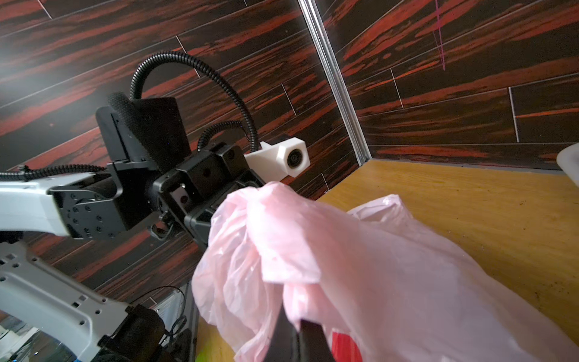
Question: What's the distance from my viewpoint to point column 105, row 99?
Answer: Roughly 52.4 cm

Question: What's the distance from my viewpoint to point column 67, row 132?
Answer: Roughly 50.6 cm

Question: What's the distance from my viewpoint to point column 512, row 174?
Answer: Roughly 39.8 cm

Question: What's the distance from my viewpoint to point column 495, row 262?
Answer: Roughly 28.7 cm

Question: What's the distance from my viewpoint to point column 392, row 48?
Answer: Roughly 51.2 cm

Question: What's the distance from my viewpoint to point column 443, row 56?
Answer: Roughly 42.8 cm

